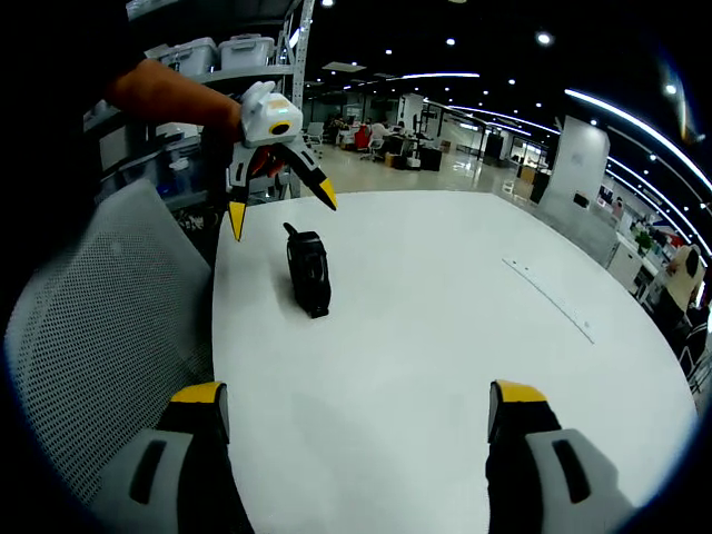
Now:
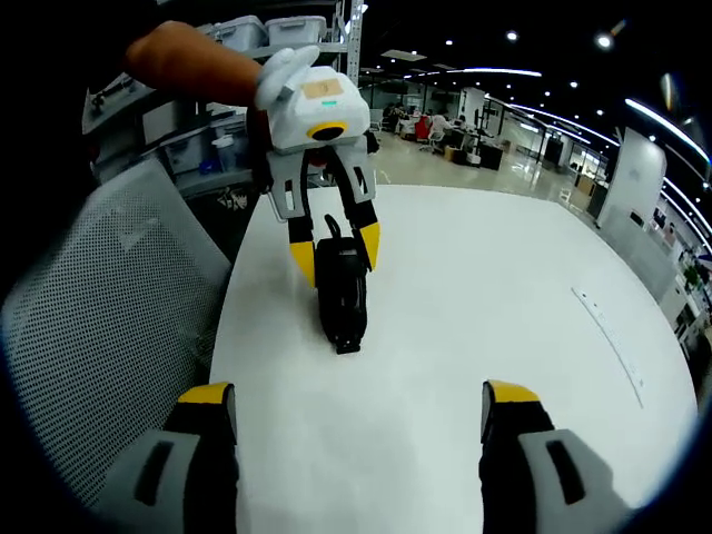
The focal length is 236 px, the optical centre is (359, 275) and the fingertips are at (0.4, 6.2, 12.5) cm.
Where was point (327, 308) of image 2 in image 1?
[300, 287]
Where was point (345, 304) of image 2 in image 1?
[314, 276]
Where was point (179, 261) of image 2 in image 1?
[167, 274]
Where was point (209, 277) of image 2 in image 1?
[193, 287]
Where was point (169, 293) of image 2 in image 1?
[161, 303]
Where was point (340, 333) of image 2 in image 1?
[312, 301]
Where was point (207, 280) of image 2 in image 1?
[191, 290]
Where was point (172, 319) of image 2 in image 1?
[164, 328]
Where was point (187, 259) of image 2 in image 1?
[174, 272]
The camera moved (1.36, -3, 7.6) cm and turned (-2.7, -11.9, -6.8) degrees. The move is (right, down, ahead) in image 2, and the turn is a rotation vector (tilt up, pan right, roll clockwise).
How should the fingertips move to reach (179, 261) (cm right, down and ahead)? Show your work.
Match in image 1: (167, 274)
Lens distortion: too large to triangulate
Depth ≈ 22.8 cm
Right of the camera ≈ -22.1 cm
Down from the camera ≈ -1.6 cm
From the fingertips = (right, down, depth) - fingertips = (-22.1, -1.6, 22.8) - (0.4, 6.2, 12.5) = (-22.5, -7.8, 10.3) cm
If I closed now, would that point be between the fingertips? no
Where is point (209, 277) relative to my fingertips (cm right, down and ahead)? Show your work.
Match in image 1: (193, 287)
Lens distortion: too large to triangulate
Depth ≈ 28.1 cm
Right of the camera ≈ -20.9 cm
Down from the camera ≈ 0.3 cm
From the fingertips = (right, down, depth) - fingertips = (-20.9, 0.3, 28.1) - (0.4, 6.2, 12.5) = (-21.3, -5.9, 15.6) cm
If I closed now, would that point be between the fingertips? no
